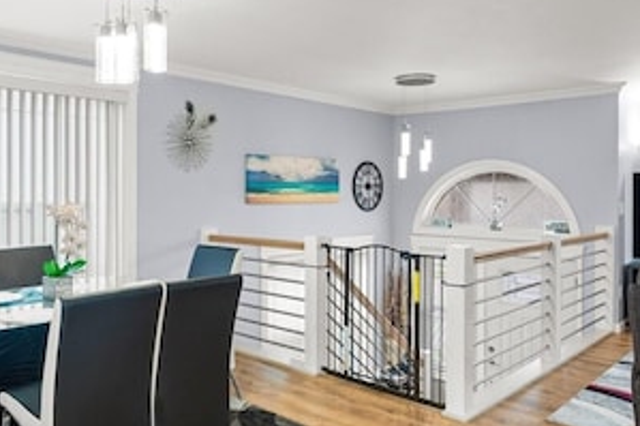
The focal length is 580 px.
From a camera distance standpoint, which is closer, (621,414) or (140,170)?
(621,414)

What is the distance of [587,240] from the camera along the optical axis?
491 centimetres

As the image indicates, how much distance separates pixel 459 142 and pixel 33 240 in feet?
14.9

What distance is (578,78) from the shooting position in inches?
210

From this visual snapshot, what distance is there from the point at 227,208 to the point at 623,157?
377cm

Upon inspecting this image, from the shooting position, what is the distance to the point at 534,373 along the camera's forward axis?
13.7ft

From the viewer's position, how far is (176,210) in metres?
4.72

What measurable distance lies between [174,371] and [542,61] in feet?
12.5

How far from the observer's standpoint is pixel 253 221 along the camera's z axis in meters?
5.39

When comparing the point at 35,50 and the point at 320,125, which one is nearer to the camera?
the point at 35,50

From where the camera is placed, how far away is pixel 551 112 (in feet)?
19.7

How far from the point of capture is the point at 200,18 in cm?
343

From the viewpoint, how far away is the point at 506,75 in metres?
5.24

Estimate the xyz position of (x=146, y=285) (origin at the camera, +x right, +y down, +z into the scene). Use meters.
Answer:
(-0.64, 0.27, 2.08)

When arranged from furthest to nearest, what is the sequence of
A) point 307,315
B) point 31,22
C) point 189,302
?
point 307,315 > point 31,22 > point 189,302

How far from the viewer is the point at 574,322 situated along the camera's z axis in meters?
5.25

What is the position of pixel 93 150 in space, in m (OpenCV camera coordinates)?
(-1.71, -0.46, 4.22)

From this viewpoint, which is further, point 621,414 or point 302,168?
point 302,168

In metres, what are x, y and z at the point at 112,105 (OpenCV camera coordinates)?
(-1.60, -0.82, 4.32)

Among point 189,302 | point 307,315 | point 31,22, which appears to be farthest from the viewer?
point 307,315

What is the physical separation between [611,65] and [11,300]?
4625 mm

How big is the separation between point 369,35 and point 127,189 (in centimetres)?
210

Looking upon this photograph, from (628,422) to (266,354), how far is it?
7.95 feet
